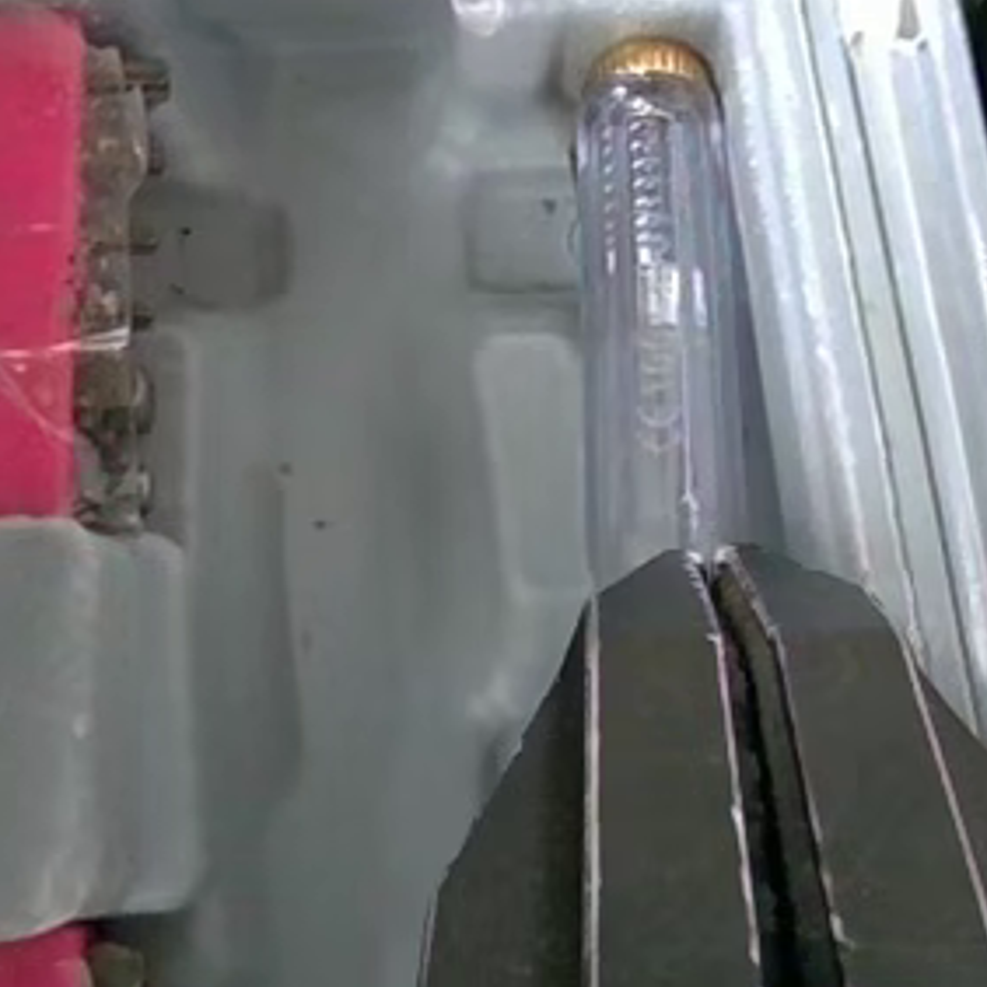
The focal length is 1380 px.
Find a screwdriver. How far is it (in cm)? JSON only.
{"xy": [659, 302], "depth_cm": 11.8}
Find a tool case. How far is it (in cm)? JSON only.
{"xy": [372, 40], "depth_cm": 12.7}
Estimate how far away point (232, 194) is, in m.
0.126
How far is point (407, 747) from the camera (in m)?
0.115
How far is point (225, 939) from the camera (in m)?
0.106
